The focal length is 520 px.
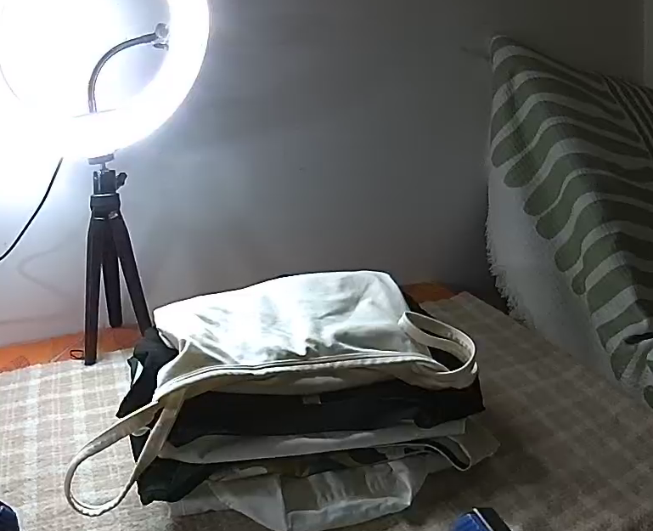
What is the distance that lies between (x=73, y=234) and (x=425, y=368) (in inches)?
16.27

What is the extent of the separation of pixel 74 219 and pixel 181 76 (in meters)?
0.209

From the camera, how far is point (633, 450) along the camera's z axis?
0.433 metres

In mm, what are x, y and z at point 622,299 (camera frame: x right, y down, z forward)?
(392, 26, 609)

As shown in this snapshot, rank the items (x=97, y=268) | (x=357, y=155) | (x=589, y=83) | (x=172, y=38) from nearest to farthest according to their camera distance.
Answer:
(x=172, y=38)
(x=97, y=268)
(x=357, y=155)
(x=589, y=83)

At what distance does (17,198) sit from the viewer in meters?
0.512

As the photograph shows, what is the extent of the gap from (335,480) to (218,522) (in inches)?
3.47

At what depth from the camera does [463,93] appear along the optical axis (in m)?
0.772

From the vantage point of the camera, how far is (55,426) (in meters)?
0.408

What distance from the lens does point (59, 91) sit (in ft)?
1.571

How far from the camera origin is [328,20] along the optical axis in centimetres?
63.6

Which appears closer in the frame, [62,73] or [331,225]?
[62,73]

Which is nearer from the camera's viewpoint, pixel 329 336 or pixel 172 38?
pixel 329 336

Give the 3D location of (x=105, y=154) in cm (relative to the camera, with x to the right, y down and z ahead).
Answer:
(-21.9, -12.1, 49.7)

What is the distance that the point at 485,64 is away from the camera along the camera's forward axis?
0.775 meters

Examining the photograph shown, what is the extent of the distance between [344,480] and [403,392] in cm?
7.9

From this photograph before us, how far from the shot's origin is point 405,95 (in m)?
0.723

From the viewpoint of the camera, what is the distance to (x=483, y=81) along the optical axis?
78.4 cm

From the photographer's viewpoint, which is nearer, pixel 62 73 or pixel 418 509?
pixel 418 509

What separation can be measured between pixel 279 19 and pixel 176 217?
28.3cm

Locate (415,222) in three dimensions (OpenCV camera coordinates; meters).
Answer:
(0.137, -0.068, 0.796)

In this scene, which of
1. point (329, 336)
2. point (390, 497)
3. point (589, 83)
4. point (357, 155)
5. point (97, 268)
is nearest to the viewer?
point (390, 497)

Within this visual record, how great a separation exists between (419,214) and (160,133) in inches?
15.78
